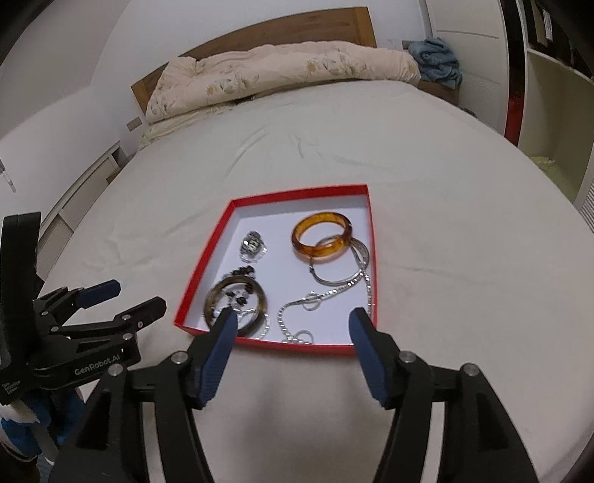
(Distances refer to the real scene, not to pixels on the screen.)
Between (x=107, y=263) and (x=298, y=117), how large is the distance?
67.3 centimetres

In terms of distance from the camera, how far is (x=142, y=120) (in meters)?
1.462

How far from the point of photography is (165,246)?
0.371 meters

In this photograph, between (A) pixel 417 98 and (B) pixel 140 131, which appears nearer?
(A) pixel 417 98

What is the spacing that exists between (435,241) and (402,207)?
0.074 metres

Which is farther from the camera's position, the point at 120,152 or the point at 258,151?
the point at 120,152

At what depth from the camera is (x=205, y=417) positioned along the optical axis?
16.9 cm

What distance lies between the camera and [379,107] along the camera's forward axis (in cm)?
62.0

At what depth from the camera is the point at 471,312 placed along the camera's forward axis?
179mm

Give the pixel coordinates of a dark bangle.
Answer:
(215,292)

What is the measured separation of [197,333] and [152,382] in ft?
0.562

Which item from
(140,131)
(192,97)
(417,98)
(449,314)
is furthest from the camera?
(140,131)

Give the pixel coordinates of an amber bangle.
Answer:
(321,233)

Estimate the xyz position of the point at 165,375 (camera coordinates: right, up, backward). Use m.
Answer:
(-0.046, -0.046, -0.061)

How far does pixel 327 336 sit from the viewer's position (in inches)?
8.16

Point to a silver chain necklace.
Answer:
(336,291)

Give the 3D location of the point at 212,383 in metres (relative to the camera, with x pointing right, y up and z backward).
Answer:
(-0.032, -0.054, -0.072)

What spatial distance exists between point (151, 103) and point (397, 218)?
1601 mm

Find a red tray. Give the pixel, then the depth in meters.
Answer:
[206, 257], 0.284 meters

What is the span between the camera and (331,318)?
21.9 cm

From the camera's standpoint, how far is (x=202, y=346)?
82 mm
